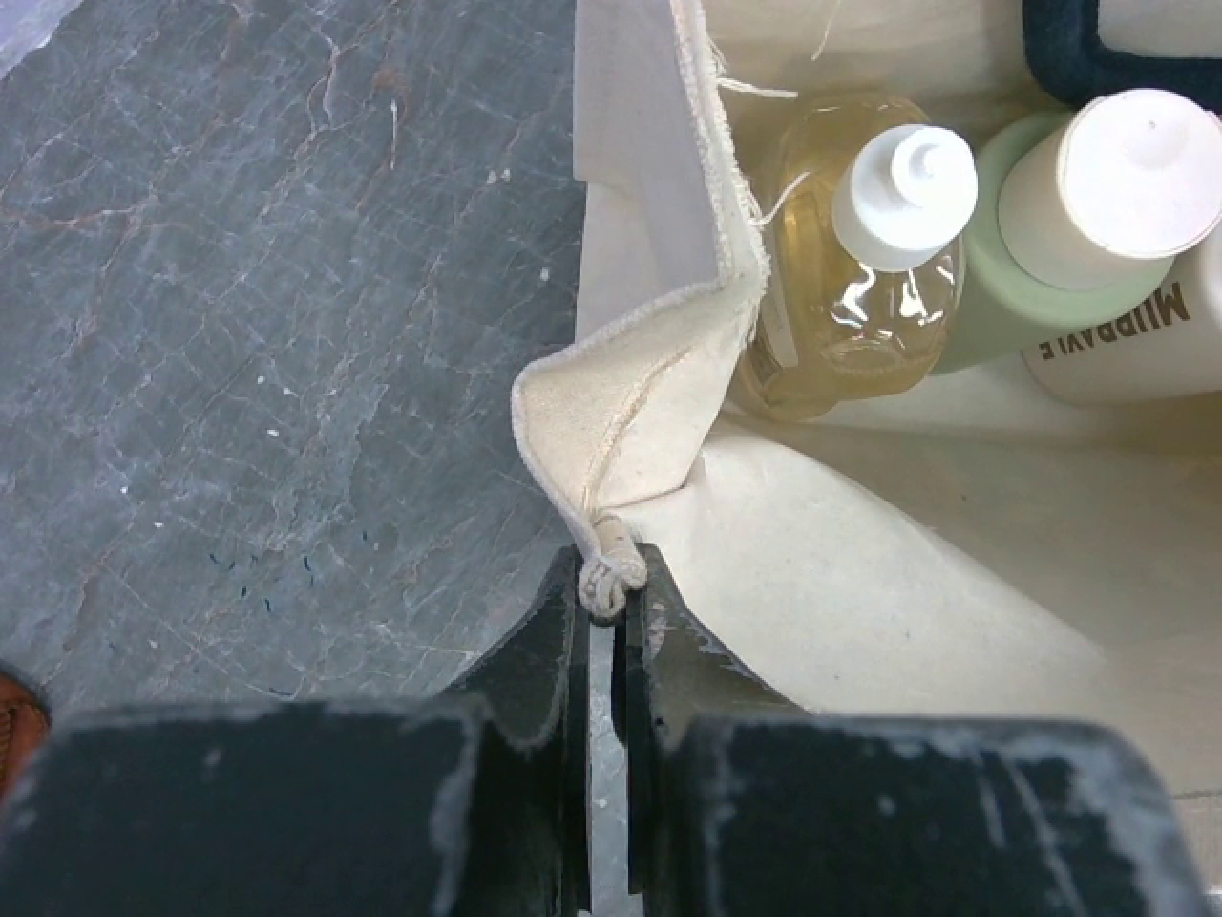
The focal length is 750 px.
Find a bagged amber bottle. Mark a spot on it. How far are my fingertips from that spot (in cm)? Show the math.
Where the fingertips would meet: pixel (610, 553), depth ~ 14.9 cm
Bagged amber bottle: pixel (860, 304), depth ~ 19.4 cm
Ahead = object depth - fingertip depth = 19.4 - 14.9 = 4.5 cm
Right of the fingertips ~ 6.5 cm
Down from the fingertips ~ -5.9 cm
Total distance = sqrt(ahead**2 + right**2 + down**2) = sqrt(4.5**2 + 6.5**2 + (-5.9)**2) = 9.9 cm
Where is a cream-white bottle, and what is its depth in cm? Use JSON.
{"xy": [1159, 352], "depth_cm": 25.7}
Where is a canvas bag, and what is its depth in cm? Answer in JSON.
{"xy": [936, 511], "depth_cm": 28.7}
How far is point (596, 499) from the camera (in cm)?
13.7
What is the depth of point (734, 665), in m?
0.086
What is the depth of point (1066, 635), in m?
0.210
